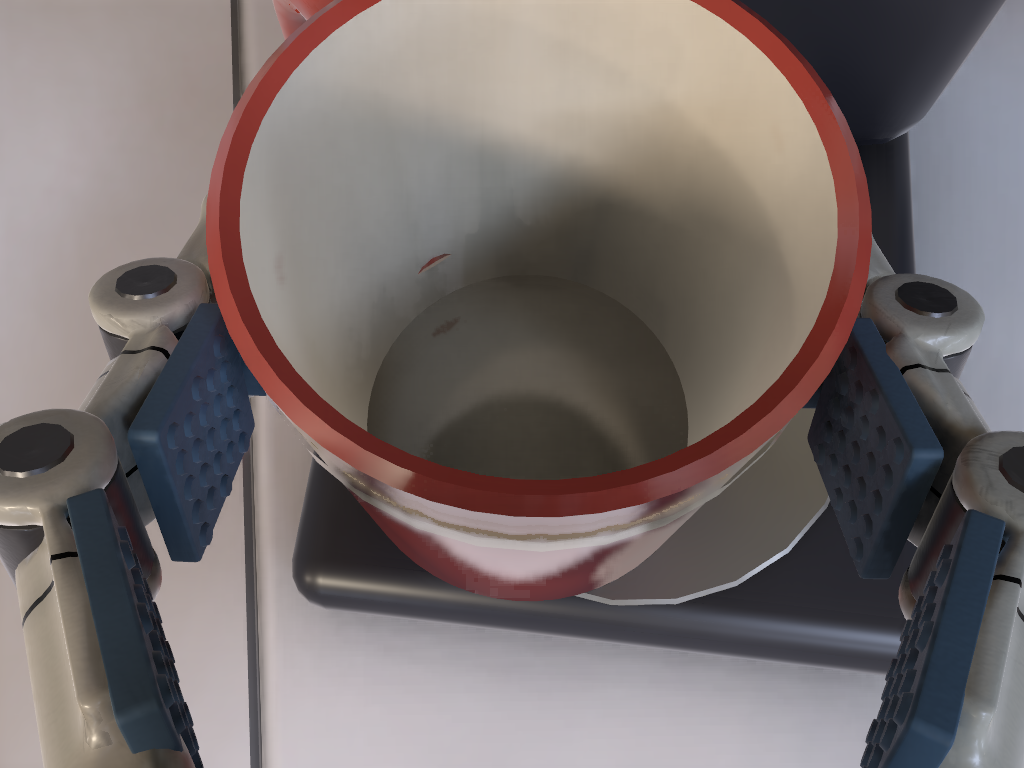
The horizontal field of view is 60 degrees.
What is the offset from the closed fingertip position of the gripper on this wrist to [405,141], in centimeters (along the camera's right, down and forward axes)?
(-2.1, -2.4, 0.5)

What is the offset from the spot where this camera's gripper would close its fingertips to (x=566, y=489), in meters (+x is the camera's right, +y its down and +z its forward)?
(0.002, 0.027, -0.046)

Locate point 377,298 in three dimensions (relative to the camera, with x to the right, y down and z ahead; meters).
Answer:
(-0.026, -0.017, 0.173)

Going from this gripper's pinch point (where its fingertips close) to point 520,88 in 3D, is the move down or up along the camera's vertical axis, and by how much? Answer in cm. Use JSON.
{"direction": "up", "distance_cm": 3.2}

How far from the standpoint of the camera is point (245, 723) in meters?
0.213

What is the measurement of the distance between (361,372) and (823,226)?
99 millimetres

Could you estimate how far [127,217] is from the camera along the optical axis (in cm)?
26.1

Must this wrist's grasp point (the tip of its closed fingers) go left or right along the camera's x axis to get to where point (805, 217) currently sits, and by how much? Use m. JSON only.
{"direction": "right", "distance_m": 0.036}

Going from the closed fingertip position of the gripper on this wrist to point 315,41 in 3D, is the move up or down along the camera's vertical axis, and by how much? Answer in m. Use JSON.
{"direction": "up", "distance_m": 0.029}

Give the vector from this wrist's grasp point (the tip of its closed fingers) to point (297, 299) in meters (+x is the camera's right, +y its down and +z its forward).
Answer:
(-0.035, 0.003, -0.007)

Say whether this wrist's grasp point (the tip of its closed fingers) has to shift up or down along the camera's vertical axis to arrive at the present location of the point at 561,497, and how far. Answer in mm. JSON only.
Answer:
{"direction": "down", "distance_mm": 27}

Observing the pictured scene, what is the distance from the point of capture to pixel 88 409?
0.330 ft

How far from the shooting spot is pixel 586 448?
0.606 ft

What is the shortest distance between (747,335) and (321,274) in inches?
2.75

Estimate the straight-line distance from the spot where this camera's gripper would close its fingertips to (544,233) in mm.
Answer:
46

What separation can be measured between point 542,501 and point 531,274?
0.371ft

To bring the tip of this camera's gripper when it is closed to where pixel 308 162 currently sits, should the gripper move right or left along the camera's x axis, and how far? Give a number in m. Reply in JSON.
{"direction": "left", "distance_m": 0.032}

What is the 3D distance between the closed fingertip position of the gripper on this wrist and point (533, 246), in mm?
51

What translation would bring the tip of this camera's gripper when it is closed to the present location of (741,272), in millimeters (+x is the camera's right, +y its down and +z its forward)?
(34, -3, 4)

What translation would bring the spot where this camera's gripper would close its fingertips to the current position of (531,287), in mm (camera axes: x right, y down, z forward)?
(1, -6, 59)
